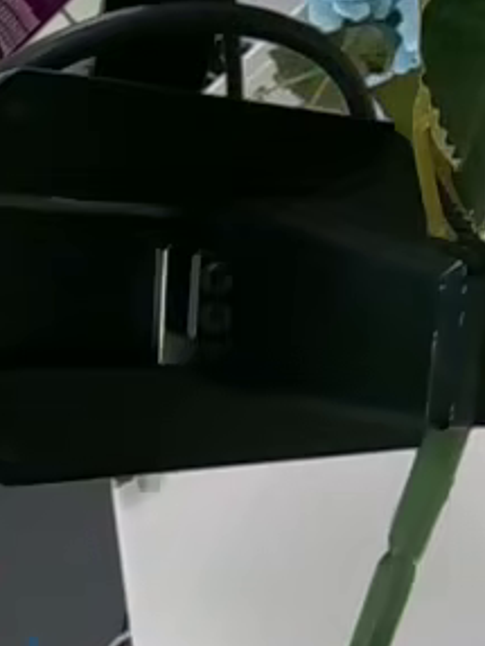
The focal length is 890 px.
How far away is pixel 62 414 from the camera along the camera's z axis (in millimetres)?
147

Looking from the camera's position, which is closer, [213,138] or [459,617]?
[213,138]

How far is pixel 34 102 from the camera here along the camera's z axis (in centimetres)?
13.6

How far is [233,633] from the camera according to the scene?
0.536 meters

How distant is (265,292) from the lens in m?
0.143

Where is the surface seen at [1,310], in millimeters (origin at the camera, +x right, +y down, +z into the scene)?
(-38, -2, 141)

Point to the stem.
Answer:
(380, 617)

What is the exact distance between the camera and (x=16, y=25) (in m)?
2.073

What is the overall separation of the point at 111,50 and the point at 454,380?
0.324 feet

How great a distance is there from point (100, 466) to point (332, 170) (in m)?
0.068

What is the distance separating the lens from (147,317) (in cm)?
15.3

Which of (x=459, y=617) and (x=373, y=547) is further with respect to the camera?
(x=373, y=547)

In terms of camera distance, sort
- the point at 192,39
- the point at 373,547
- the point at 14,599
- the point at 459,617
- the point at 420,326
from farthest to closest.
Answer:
the point at 14,599, the point at 373,547, the point at 459,617, the point at 192,39, the point at 420,326

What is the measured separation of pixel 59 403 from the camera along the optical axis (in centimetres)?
14.6

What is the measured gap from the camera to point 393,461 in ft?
1.784

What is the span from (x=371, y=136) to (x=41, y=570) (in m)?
2.251

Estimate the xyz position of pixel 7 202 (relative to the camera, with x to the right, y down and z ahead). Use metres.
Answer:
(-0.036, -0.019, 0.138)
